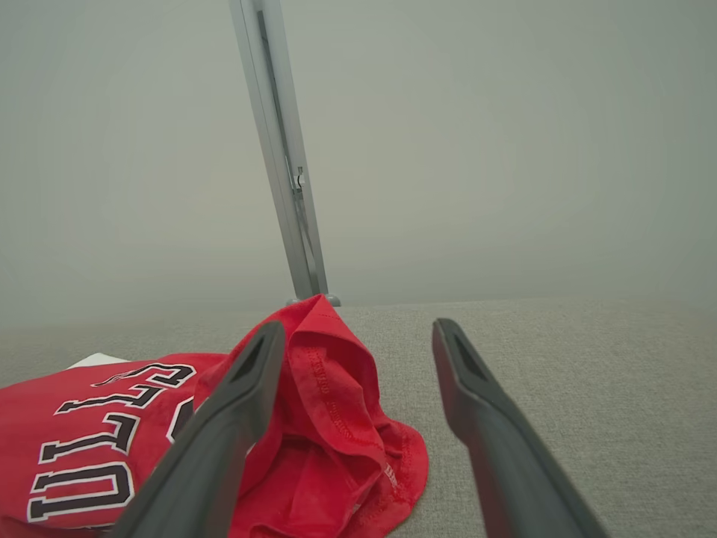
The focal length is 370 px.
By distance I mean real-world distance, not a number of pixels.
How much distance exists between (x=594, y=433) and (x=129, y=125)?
0.824 meters

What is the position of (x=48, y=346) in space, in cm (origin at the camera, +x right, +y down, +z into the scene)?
(-40.5, 10.0, 46.1)

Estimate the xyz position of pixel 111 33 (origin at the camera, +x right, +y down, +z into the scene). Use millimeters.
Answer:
(-416, -397, 626)

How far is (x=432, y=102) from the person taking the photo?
611mm

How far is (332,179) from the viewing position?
68.3 centimetres

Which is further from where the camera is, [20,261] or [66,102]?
[20,261]

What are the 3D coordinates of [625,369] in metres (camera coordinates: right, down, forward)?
(0.226, 0.085, 0.304)

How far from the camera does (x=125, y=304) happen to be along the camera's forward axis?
851 millimetres

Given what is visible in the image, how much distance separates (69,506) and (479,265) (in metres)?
0.664

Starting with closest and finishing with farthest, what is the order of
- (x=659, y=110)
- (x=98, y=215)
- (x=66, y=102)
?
(x=659, y=110) < (x=66, y=102) < (x=98, y=215)

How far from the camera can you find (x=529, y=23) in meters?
0.552

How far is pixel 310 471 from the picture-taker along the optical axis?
0.216 metres

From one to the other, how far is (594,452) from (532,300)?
0.780ft

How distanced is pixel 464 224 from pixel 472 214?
2.2cm

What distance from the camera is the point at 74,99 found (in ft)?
2.223

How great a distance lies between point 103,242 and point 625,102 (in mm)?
1003

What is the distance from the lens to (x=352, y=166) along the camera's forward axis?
670 mm

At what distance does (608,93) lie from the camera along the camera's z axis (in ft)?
1.864

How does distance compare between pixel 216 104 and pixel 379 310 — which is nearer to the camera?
pixel 379 310

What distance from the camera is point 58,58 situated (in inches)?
25.69

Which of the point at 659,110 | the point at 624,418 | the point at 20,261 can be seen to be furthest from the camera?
the point at 20,261

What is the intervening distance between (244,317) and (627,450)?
0.416 metres
